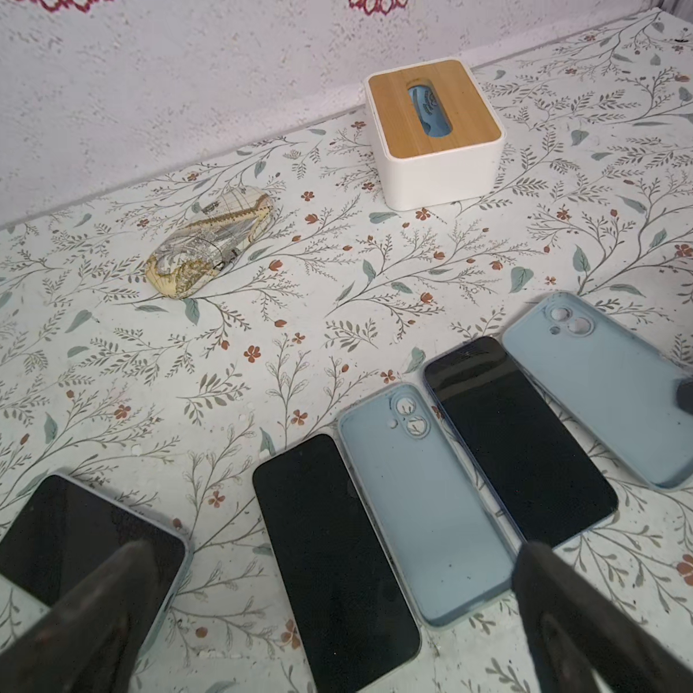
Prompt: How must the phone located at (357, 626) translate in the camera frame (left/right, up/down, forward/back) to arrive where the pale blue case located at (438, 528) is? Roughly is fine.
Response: 0.06 m to the right, then 0.05 m up, then 0.03 m forward.

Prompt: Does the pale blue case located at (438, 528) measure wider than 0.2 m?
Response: No.

